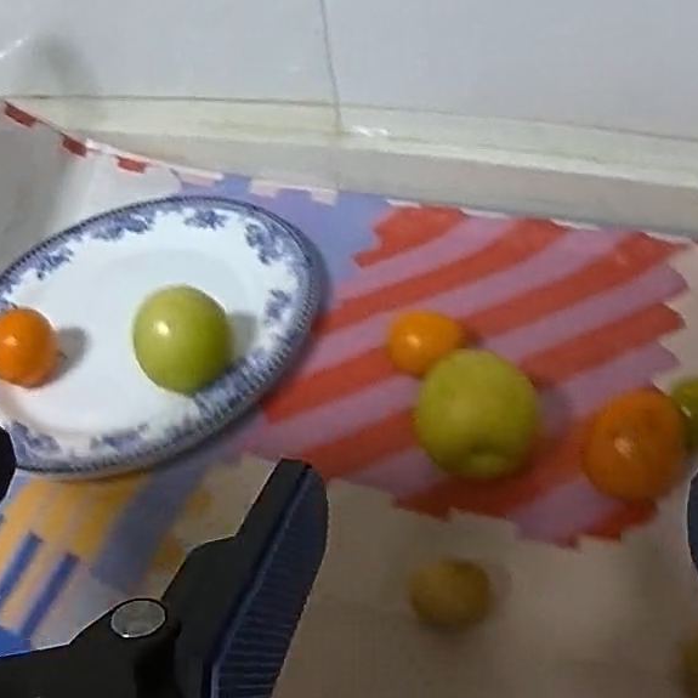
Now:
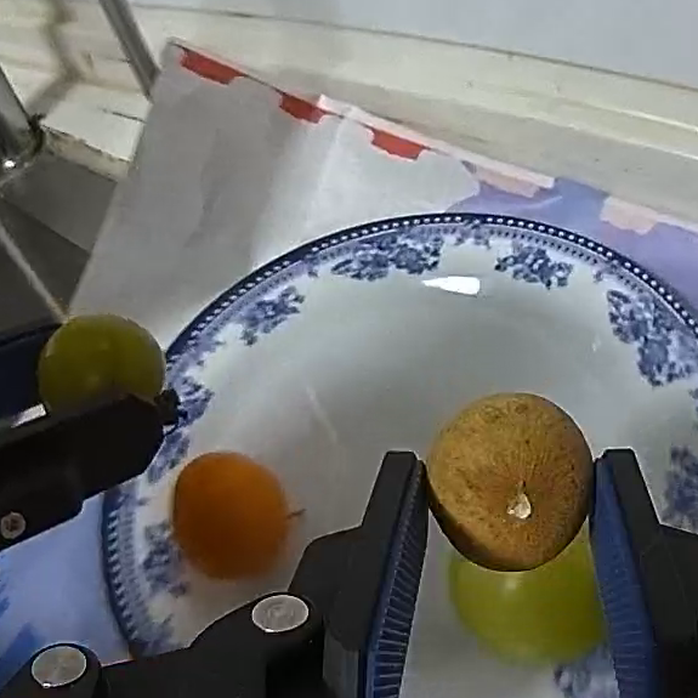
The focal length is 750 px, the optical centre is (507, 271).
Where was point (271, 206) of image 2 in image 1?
[56, 208]
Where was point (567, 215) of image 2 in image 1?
[229, 192]
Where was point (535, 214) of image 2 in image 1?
[210, 193]
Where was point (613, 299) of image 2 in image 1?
[249, 228]
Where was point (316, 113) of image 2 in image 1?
[84, 150]
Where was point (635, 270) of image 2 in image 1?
[263, 212]
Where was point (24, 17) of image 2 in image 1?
out of view
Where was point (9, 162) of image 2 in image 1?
out of view
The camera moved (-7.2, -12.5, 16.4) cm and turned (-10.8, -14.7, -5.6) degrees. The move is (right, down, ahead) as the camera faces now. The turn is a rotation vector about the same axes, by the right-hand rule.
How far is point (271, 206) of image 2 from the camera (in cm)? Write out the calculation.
Same point in image 1: (56, 208)
Lens distortion: too large to triangulate
Depth by eye ≈ 31.8 cm
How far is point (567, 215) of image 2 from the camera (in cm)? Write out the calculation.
Same point in image 1: (229, 192)
Lens distortion: too large to triangulate
Depth by eye ≈ 29.6 cm
